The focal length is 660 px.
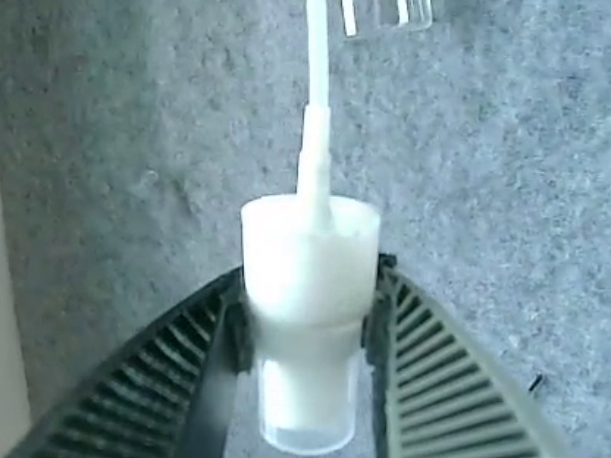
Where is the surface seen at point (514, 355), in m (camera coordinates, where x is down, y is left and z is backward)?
(0.057, -0.094, -0.305)

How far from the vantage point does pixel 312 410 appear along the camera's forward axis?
0.423ft

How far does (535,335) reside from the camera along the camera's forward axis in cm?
29.6

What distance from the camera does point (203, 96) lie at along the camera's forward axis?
1.156 ft

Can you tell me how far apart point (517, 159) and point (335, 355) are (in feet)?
0.575

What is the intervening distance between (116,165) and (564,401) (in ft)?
0.923

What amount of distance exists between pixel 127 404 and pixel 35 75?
1.256ft

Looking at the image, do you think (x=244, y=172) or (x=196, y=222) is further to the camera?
(x=196, y=222)

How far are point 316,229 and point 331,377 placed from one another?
0.098ft

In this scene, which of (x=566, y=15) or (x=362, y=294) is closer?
(x=362, y=294)

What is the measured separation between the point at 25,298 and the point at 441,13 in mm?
406

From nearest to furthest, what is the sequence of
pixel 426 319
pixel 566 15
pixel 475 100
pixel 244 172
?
pixel 426 319, pixel 566 15, pixel 475 100, pixel 244 172

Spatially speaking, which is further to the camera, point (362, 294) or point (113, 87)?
point (113, 87)

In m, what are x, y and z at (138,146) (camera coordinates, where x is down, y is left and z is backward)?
(-0.050, 0.100, -0.394)

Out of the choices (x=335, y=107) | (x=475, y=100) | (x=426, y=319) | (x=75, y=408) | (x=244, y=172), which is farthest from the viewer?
(x=244, y=172)

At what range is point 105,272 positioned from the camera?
45.6 centimetres

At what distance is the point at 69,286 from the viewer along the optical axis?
48.6 cm

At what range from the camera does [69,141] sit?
0.429 meters

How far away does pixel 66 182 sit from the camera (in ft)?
1.461

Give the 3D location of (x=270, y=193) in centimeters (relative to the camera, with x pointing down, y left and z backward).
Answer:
(-1.9, 1.8, -35.0)

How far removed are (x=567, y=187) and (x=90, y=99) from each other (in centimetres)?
28.1

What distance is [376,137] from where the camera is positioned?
30.4cm

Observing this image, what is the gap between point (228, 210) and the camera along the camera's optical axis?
37.2cm
